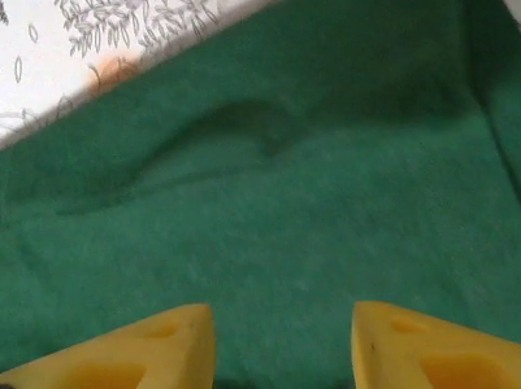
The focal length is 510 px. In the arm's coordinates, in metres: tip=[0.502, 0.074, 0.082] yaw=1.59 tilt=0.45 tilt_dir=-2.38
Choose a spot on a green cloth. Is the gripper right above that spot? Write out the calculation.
Green cloth: pixel (357, 145)
Going straight down, the gripper lands at: (346, 226)
Offset right in the picture ≈ 0.003 m
Offset up in the picture ≈ 0.026 m
Picture right, in the arm's axes = (cos(yaw), sin(yaw)) = (cos(1.59), sin(1.59)) = (-0.019, 1.000)
Picture up, in the arm's axes = (-sin(yaw), cos(yaw)) = (-1.000, -0.019)
Move = offset right × picture right + offset up × picture up = 0.003 × (-0.019, 1.000) + 0.026 × (-1.000, -0.019) = (-0.026, 0.003) m
Goal = tip + move = (0.502, 0.074) + (-0.026, 0.003) = (0.476, 0.077) m
Distance to move = √((-0.026)² + 0.003²) = 0.026 m
Lined up (within 0.02 m)? 0.026 ≥ 0.02, so no
